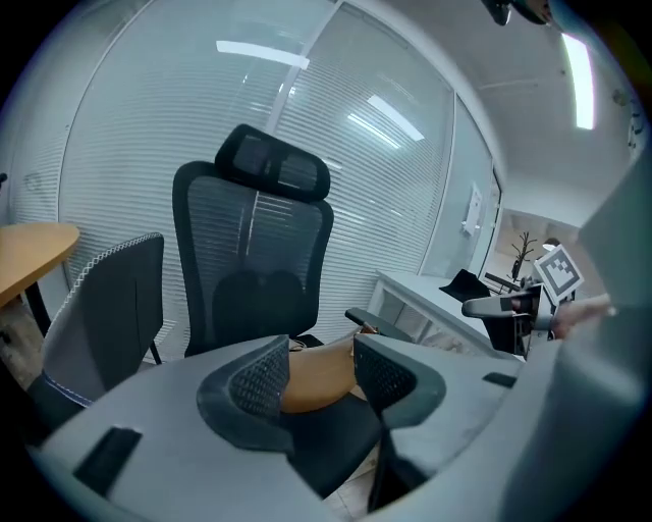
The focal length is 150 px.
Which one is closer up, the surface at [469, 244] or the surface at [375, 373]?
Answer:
the surface at [375, 373]
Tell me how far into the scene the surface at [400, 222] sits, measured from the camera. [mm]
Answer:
around 793 millimetres
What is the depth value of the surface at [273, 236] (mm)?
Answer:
around 459 millimetres
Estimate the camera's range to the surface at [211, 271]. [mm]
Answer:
around 345 millimetres
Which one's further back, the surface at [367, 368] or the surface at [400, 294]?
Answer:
the surface at [400, 294]
